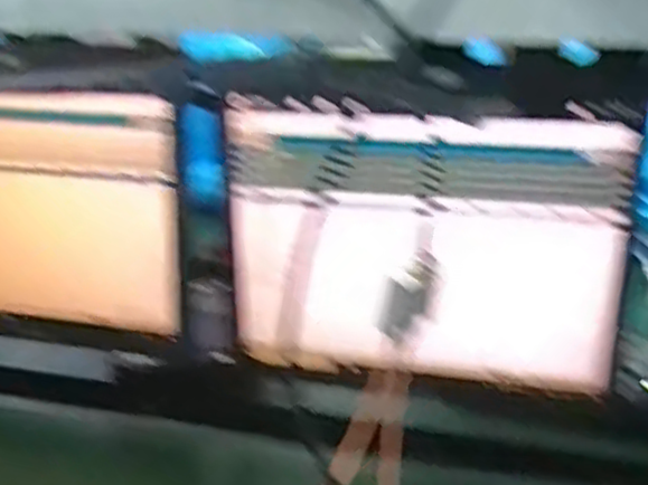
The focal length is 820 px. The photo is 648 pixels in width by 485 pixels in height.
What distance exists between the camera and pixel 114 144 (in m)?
0.80

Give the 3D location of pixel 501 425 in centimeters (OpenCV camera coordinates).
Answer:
(18.0, 18.5, 84.0)

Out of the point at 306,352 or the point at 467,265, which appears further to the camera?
the point at 306,352

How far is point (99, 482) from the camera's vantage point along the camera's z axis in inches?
32.14

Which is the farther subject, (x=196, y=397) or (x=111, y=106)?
(x=196, y=397)

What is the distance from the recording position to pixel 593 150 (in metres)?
0.67

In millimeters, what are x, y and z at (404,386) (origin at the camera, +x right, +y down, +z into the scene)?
(81, 145, 831)

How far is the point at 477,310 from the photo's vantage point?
742 millimetres

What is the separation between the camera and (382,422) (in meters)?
0.83

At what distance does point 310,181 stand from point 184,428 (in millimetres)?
290

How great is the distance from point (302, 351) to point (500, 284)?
0.680ft

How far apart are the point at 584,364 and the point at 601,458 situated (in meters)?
0.16

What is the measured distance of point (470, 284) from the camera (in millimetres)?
732

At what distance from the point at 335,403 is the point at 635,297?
636mm

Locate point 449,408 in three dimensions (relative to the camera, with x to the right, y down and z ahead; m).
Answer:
(0.126, 0.167, 0.833)

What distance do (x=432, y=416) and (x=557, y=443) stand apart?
13.1cm

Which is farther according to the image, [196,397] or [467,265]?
[196,397]

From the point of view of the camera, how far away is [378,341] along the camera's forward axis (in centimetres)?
77.9

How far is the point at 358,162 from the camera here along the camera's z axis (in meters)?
0.72

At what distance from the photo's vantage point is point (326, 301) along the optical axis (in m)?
0.78

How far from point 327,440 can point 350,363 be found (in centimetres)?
9.3
